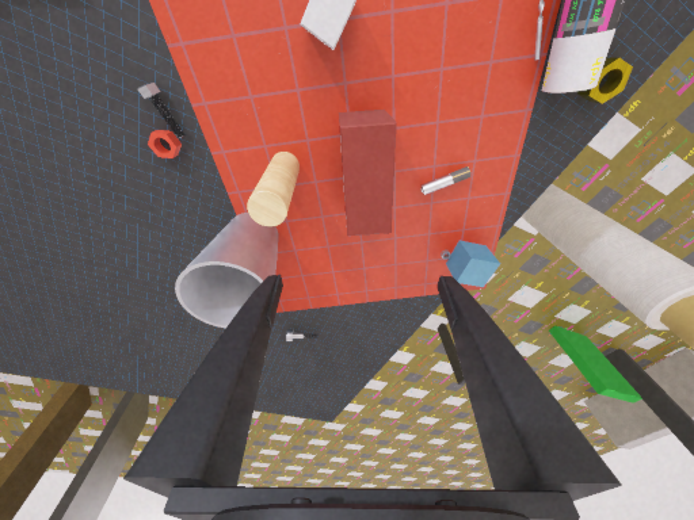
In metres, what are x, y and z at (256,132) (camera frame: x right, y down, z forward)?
(-0.076, -0.107, 0.228)

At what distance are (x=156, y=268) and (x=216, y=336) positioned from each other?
12.8cm

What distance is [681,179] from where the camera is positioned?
3.897 feet

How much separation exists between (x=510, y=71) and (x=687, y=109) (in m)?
1.464

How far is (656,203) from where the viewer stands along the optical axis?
1256 mm

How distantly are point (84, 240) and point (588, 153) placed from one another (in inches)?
61.08

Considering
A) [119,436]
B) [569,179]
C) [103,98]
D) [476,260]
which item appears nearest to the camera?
[103,98]

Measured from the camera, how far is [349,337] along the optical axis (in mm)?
401

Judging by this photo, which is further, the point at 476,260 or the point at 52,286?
the point at 52,286

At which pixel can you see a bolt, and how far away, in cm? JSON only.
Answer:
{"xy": [160, 106], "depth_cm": 20.7}

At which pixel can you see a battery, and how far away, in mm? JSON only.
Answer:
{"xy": [445, 180], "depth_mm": 251}

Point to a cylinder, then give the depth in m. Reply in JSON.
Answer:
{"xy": [274, 190], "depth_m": 0.174}

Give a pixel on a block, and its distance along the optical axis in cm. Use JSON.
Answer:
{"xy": [368, 169], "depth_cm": 19.7}

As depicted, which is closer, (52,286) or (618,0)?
(618,0)

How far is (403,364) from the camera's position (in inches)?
77.61

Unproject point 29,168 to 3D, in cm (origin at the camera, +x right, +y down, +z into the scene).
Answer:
(-27.9, -8.0, 23.9)

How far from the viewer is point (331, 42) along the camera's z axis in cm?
17.0

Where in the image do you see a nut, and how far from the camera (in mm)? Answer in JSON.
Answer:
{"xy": [160, 148], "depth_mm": 229}

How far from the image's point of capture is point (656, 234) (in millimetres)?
1364

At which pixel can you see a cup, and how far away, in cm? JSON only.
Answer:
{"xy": [224, 283], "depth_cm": 25.6}

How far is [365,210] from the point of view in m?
0.216

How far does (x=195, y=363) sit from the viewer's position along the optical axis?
42.3 centimetres

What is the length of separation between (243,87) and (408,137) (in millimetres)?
138
